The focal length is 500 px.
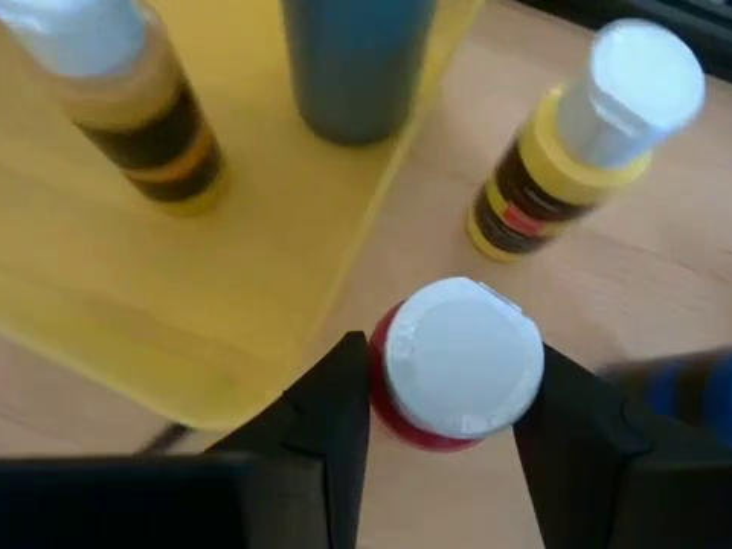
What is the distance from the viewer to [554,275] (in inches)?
7.71

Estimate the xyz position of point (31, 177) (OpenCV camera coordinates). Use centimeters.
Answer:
(-12.7, -3.7, 19.5)

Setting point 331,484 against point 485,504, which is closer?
point 331,484

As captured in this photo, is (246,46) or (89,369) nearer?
(89,369)

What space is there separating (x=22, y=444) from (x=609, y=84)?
205mm

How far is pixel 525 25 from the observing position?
8.89 inches

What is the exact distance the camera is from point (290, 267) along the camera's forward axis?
0.628ft

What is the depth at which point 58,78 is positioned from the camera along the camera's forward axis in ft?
0.384

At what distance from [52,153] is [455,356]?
188mm

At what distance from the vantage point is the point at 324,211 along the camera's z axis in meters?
0.198

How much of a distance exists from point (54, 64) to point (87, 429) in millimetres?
119

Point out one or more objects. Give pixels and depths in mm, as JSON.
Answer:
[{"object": "red paint bottle", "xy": [455, 366], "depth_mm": 81}]

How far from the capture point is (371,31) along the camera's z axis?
14.0 centimetres

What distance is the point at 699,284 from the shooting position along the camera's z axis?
0.648 ft

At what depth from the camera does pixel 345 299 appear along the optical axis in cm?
19.0

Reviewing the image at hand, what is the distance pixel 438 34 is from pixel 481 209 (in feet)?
0.301

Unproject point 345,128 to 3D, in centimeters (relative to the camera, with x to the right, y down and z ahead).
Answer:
(-0.8, -5.6, 19.2)

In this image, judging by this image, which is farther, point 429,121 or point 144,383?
point 429,121
